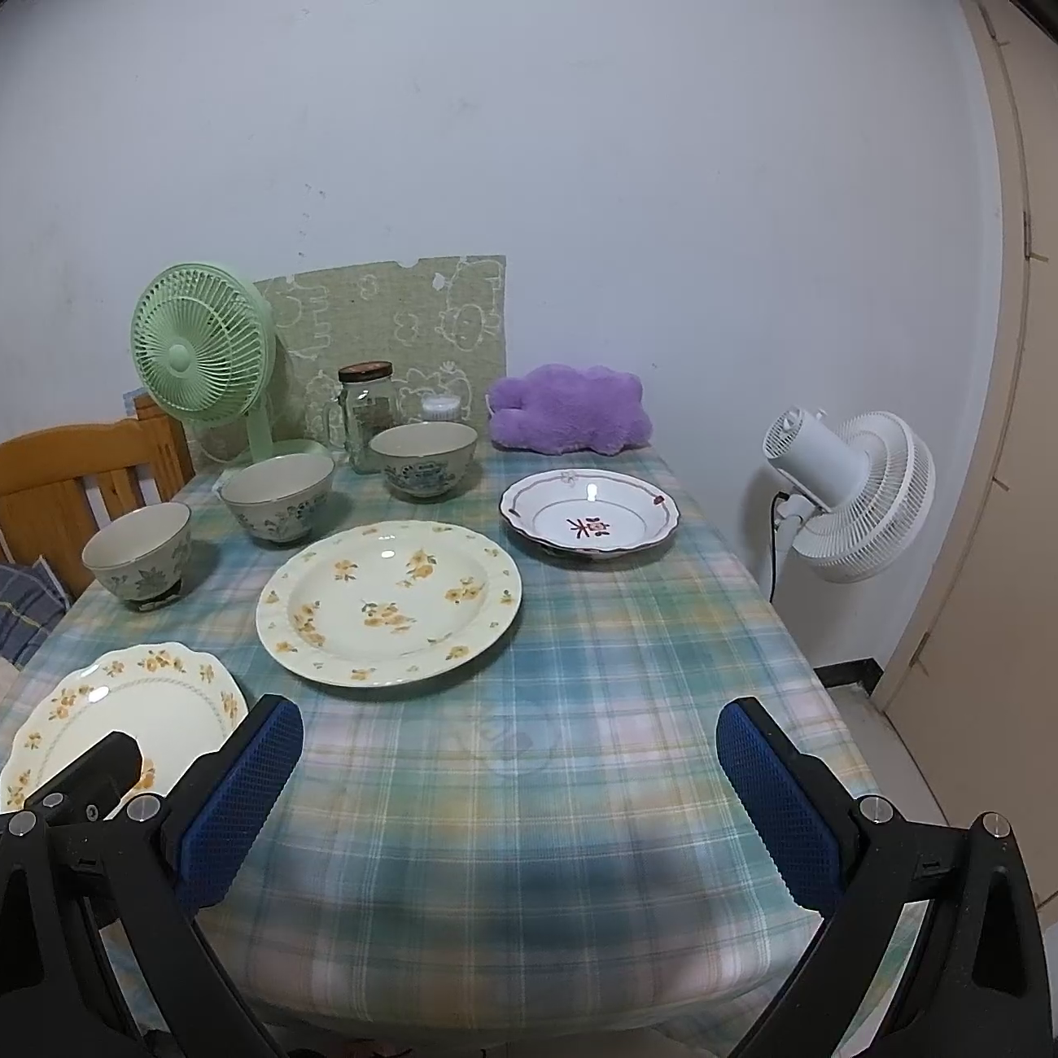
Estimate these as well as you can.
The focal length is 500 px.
(1) Which of the two gets the smaller horizontal pixel coordinate, the purple toy or the jar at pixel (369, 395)?
Solution: the jar
(2) From the camera, which is not to the left of the other, the jar or the purple toy?
Solution: the purple toy
(3) Towing the purple toy and the green fan away from the lens together, is the purple toy the trailing one?
Solution: no
(4) Which half of the photo should I crop off to keep the green fan, left or right?
Solution: right
(5) Would the green fan get closer to the centre if the camera's view shifted right?
Solution: no
